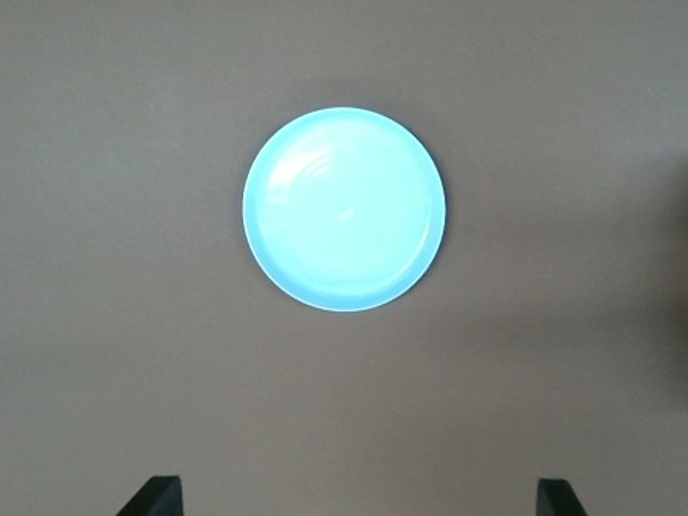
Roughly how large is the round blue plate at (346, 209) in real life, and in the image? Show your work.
Physical size ≈ 18.6 cm
Edges: (344, 107), (344, 310)
Size in pixels = 310 − 107 = 203 px
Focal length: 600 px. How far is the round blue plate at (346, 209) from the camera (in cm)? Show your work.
Depth = focal length × physical size ÷ size in pixels = 600 × 18.6 ÷ 203 = 55.0 cm
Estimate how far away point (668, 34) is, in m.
0.538
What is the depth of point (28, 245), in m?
0.576
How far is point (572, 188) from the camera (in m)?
0.561
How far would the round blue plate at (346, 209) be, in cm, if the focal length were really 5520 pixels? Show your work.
Depth = focal length × physical size ÷ size in pixels = 5520 × 18.6 ÷ 203 = 505.8 cm
